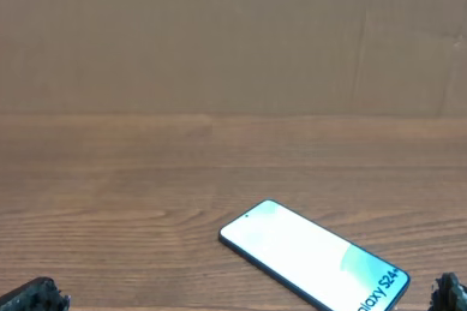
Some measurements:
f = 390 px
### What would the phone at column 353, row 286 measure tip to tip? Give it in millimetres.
158

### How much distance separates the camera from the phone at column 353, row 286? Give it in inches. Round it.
12

